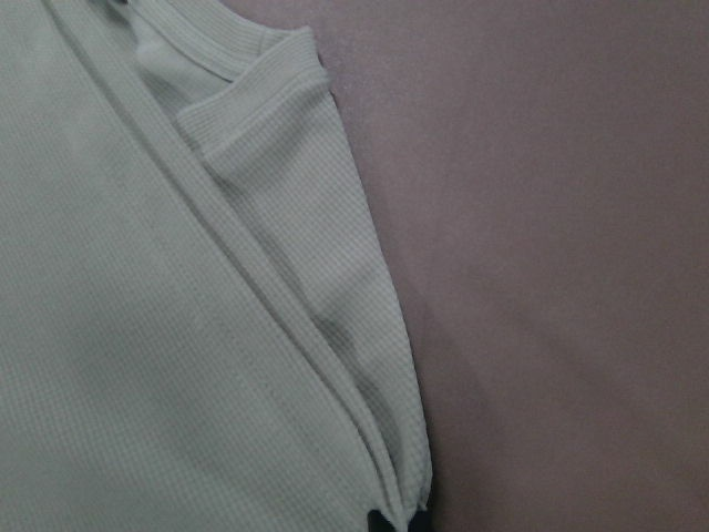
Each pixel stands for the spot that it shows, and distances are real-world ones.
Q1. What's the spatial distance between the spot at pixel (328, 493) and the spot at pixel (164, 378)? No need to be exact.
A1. The distance separating the spot at pixel (328, 493) and the spot at pixel (164, 378) is roughly 0.07 meters.

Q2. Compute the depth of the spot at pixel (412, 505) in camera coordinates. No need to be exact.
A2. The camera's distance to the spot at pixel (412, 505) comes out to 0.15 meters.

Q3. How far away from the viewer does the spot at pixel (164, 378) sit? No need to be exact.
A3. The camera's distance to the spot at pixel (164, 378) comes out to 0.18 meters.

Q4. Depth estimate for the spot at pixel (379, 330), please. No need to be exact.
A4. The spot at pixel (379, 330) lies at roughly 0.17 meters from the camera.

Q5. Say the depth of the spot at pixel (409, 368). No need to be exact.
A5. The distance between the lens and the spot at pixel (409, 368) is 0.16 meters.

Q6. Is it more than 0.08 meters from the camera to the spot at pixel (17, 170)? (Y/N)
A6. Y.

